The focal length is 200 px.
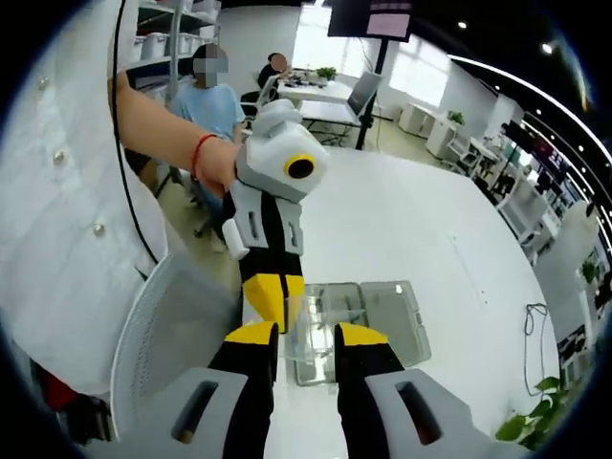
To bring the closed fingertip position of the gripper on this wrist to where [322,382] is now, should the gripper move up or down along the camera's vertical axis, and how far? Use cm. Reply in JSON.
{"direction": "down", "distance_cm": 14.4}

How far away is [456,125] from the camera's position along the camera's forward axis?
2.505 m

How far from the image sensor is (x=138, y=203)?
0.651 feet

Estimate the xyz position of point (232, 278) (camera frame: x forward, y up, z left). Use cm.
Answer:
(113.5, -26.7, 44.2)

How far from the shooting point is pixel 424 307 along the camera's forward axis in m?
0.351

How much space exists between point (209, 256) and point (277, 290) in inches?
47.75

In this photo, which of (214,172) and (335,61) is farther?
(335,61)

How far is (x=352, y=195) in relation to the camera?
56.5 centimetres

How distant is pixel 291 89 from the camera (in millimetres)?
1793

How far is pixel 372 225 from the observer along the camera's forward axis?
492mm

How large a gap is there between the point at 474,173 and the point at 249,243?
405.0 centimetres

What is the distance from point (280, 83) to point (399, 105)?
3424 millimetres

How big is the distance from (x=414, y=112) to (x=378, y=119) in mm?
967

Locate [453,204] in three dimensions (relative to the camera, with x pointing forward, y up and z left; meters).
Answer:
(0.648, 0.119, -0.586)

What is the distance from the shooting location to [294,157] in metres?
0.155

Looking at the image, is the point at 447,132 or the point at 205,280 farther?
the point at 447,132

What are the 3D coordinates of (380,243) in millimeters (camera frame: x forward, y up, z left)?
(454, -22, -172)

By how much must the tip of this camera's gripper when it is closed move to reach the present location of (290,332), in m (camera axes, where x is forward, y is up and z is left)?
(0.017, -0.014, 0.017)

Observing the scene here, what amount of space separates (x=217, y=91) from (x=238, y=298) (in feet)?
3.814

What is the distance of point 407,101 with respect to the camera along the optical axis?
3748mm

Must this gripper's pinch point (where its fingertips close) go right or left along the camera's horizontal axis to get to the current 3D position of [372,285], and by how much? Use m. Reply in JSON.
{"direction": "right", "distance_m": 0.112}

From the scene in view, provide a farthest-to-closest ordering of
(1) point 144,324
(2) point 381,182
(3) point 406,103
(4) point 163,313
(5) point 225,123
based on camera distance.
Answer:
(3) point 406,103 → (5) point 225,123 → (2) point 381,182 → (4) point 163,313 → (1) point 144,324

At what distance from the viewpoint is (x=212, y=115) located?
92.2 centimetres

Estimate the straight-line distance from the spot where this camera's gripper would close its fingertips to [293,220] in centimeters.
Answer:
10.8

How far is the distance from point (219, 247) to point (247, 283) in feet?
3.927

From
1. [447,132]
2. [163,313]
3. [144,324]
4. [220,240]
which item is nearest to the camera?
[144,324]
